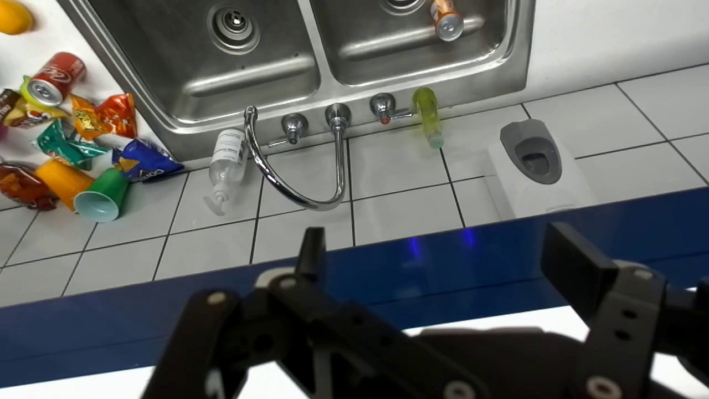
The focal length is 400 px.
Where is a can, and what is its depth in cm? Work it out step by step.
Location: (52, 82)
Opposite edges: (36, 103), (74, 55)
Size in the image = sqrt((74 - 36)^2 + (103 - 55)^2) = 61 px
Real size ≈ 11.7 cm
Distance = focal length * real size / size in the image = 400 * 11.7 / 61 = 76.7 cm
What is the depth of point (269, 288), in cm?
11.3
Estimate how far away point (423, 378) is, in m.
0.072
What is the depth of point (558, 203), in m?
0.608
